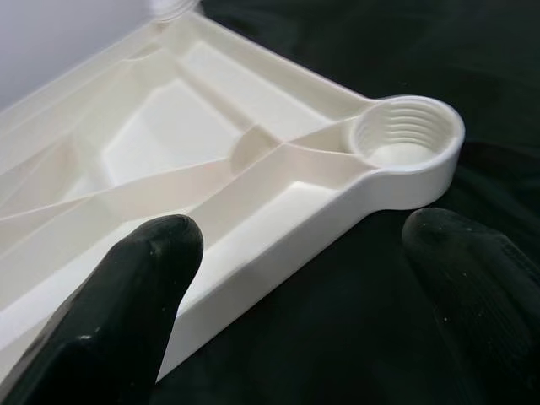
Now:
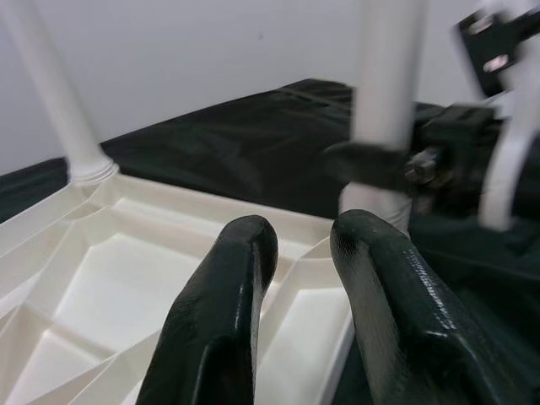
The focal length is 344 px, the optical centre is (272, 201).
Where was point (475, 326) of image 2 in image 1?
on the gripper
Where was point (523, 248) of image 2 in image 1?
out of view
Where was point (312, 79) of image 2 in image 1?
out of view
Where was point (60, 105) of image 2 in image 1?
out of view
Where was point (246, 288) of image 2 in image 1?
on the gripper
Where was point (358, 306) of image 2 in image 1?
on the gripper
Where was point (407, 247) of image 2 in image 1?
on the gripper
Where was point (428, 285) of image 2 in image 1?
on the gripper
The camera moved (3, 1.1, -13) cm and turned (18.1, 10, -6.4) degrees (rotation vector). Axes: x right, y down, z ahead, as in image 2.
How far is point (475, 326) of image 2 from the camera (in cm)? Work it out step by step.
Match in image 1: it moves with the camera, so can't triangulate
Depth ≈ 5.8 cm
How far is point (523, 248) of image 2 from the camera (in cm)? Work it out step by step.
Match in image 1: out of view, so can't triangulate
Depth ≈ 30.7 cm
